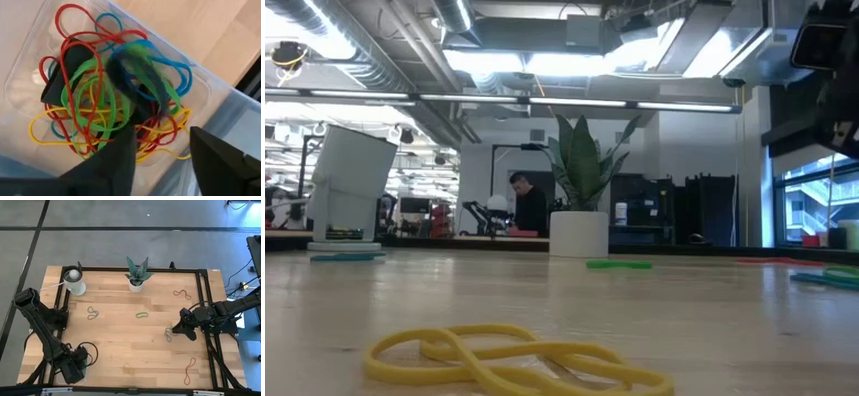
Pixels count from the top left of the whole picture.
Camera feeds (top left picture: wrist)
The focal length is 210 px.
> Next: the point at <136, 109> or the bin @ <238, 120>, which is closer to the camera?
The point at <136, 109> is the nearer one.
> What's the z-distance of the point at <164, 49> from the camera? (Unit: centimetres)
The point at <164, 49> sits about 19.0 centimetres away.
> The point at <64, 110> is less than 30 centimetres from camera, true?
yes
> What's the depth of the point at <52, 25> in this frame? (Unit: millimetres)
Around 175 millimetres.
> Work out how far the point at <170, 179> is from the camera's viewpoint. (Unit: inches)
I'd estimate 9.8 inches.
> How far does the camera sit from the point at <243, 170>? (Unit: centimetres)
Its depth is about 6.0 centimetres.
